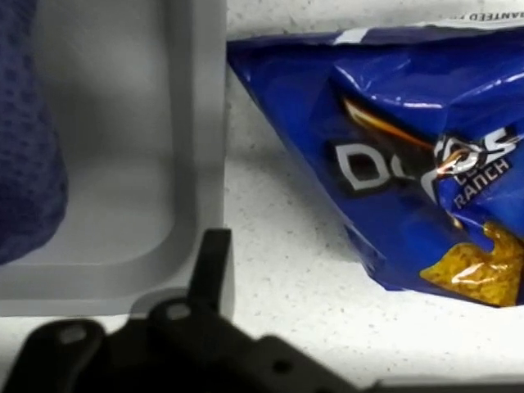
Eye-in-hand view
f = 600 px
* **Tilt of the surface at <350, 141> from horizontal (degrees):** 32 deg
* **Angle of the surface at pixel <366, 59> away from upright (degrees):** 25 deg
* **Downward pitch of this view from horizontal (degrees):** 49 deg
